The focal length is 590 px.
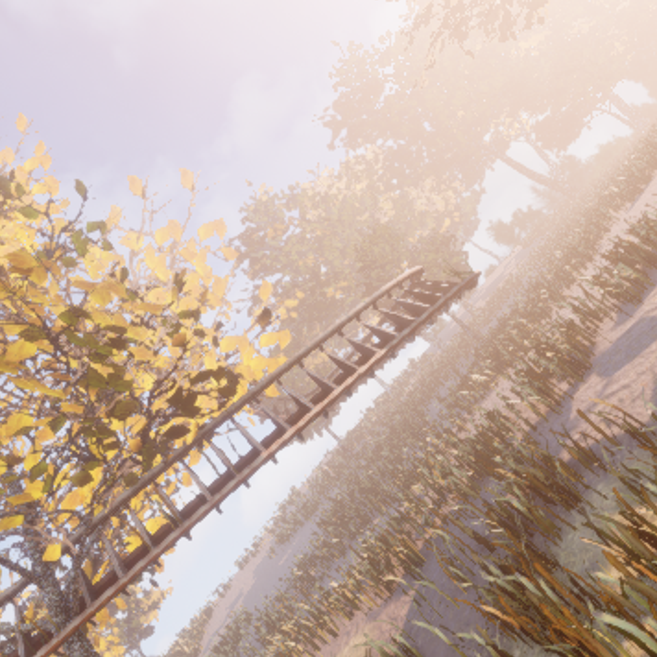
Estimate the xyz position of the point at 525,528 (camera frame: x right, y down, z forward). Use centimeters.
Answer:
(379, 382, 1251)

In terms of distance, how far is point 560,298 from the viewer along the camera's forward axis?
28.4 meters

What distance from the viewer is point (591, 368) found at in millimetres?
16747

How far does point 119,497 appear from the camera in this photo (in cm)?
1595

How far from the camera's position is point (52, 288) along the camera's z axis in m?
11.7

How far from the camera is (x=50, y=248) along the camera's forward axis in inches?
487

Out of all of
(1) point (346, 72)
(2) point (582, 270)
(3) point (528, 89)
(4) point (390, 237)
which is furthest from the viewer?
(1) point (346, 72)

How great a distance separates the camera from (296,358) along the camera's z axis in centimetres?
1805

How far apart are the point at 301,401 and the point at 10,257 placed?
31.6 feet

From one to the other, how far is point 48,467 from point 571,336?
48.4 feet

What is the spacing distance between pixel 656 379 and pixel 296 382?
45.9 m

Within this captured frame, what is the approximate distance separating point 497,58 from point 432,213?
18.8m

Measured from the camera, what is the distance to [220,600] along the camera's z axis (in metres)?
60.6

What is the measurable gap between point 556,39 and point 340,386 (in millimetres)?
78893

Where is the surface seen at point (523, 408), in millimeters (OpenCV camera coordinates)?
(6361, 2492, 20647)

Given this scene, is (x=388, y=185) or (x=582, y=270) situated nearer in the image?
(x=582, y=270)

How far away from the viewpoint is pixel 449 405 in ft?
121

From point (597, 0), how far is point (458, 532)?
78861 mm

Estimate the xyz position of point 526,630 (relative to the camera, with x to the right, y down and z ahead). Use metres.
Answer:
(2.97, 4.51, 9.91)

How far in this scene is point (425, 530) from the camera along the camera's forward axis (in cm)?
1965

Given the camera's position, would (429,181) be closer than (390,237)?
No

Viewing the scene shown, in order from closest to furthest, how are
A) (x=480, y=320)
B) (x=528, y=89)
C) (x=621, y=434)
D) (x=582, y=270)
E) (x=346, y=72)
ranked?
(x=621, y=434) < (x=582, y=270) < (x=480, y=320) < (x=528, y=89) < (x=346, y=72)
